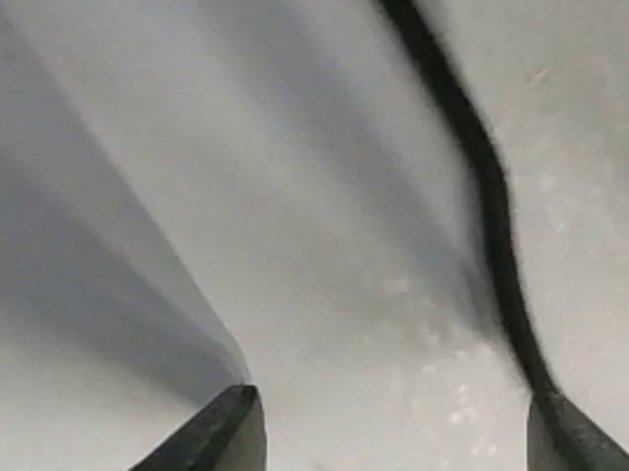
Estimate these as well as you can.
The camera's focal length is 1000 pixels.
[request] How far away from the viewer does the spot at pixel (52, 316) sit? Measure in inches.
[reply] Close to 5.4 inches.
[request] Is the spot at pixel (411, 121) at a shallower depth than the spot at pixel (435, 358)?
[reply] yep
[request] Under 2 inches from the camera, the spot at pixel (398, 128)?
[reply] nope
[request] how far is the spot at pixel (435, 358) from the spot at pixel (282, 235) in real life
Measure in inches.
[reply] My estimate is 1.4 inches.
